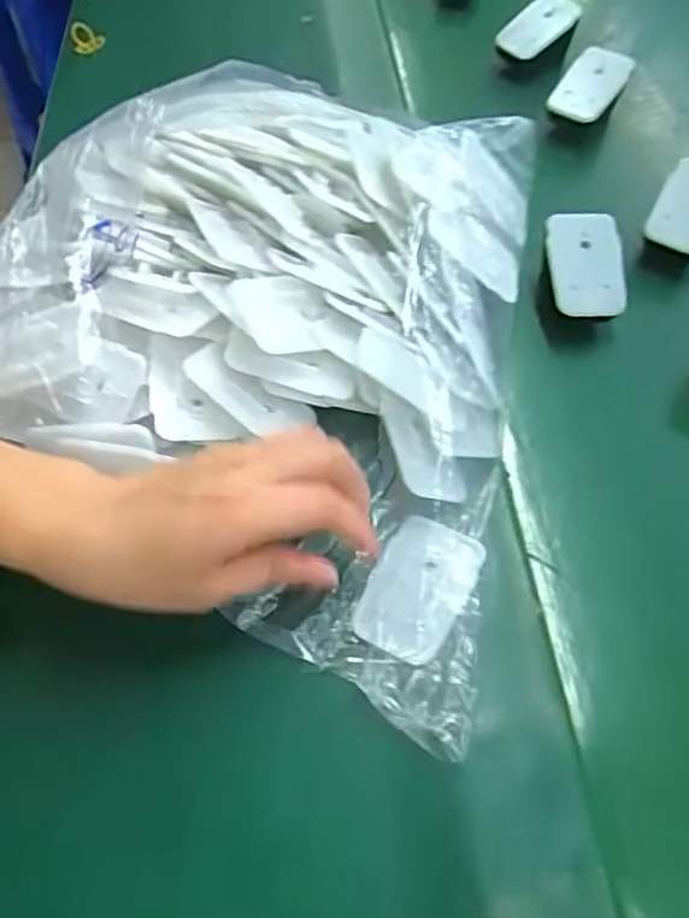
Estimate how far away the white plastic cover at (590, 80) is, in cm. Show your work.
Edges: (614, 51), (567, 119)
True size: about 6.2 cm
Size in the image = sqrt((614 - 567)^2 + (119 - 51)^2) = 83 px
Focal length: about 670 px
Depth = focal length * true size / size in the image = 670 * 6.2 / 83 = 50.0 cm
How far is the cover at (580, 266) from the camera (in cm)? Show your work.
Edges: (585, 213), (585, 319)
True size: about 6.4 cm
Size in the image = 319 - 213 = 106 px
Depth = focal length * true size / size in the image = 670 * 6.4 / 106 = 40.5 cm
